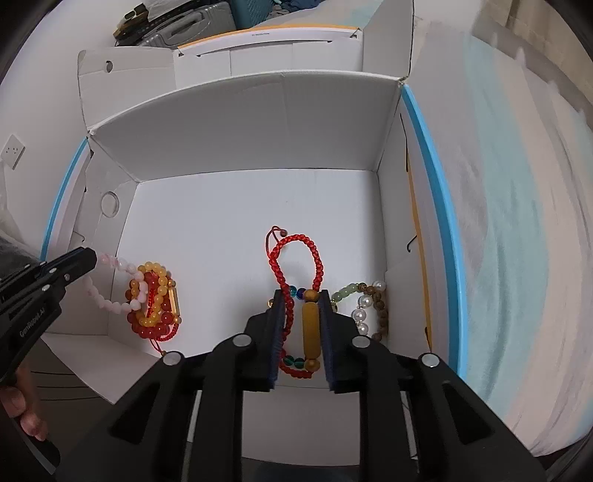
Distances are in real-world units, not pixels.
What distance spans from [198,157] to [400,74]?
221 millimetres

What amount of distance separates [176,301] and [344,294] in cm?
16.6

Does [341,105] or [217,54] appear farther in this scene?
[217,54]

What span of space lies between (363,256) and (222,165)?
7.21 inches

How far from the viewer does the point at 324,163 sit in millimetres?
234

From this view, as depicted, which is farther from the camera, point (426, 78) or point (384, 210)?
point (426, 78)

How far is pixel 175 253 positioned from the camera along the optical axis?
0.731 ft

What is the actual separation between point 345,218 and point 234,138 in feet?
0.449

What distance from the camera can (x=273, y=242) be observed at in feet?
0.720

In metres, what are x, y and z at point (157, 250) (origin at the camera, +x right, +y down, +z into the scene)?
(-0.168, 0.010, 0.226)

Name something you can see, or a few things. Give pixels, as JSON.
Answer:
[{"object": "pink bracelet", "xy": [111, 282]}, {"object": "amber bead strand", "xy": [162, 290]}, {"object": "red braided bracelet", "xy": [297, 241]}]

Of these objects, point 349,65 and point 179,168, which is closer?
point 179,168

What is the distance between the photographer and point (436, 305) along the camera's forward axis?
9.9 cm

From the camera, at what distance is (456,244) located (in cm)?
9.0

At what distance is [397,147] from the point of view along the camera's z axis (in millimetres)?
161

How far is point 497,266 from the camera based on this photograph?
0.627ft

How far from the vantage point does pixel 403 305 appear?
148 mm

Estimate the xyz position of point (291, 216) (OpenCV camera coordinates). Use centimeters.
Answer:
(-1.2, -2.6, 22.7)
